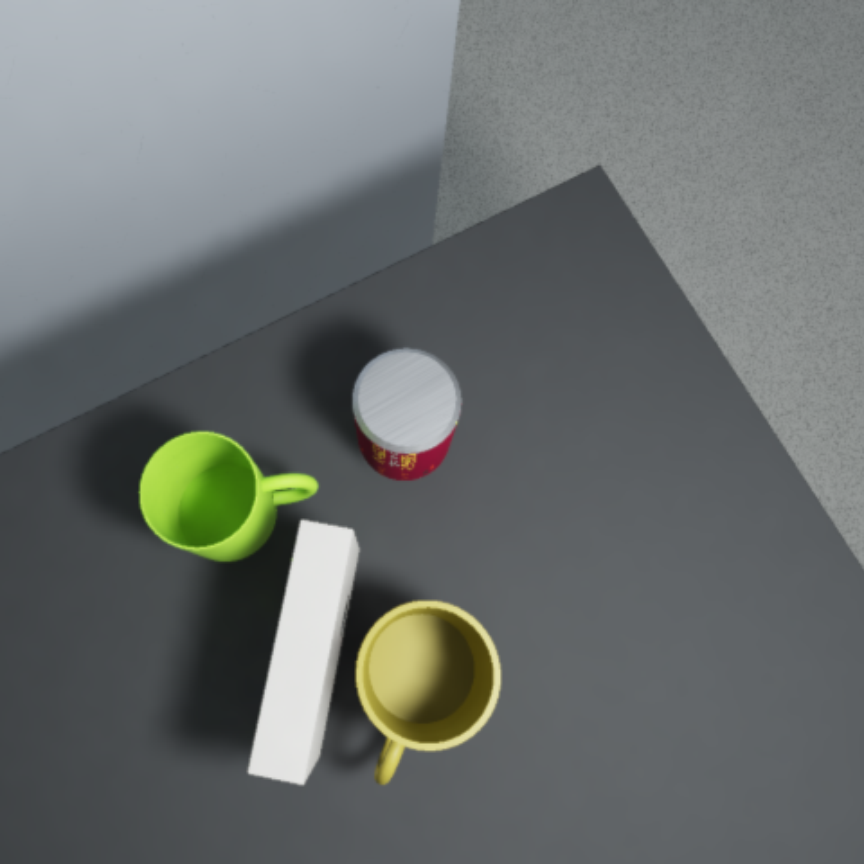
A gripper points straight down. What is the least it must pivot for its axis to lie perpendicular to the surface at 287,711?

0°

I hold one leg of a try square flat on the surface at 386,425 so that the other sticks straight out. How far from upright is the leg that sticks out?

0°

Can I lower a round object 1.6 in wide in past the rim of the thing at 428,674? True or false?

True

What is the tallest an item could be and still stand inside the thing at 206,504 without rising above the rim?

3.8 in

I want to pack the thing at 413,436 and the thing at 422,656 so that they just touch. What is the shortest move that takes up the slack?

3.8 in

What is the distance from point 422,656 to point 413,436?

7.1 in

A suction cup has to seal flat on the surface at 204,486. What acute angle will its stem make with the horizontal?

89°

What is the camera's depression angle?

76°

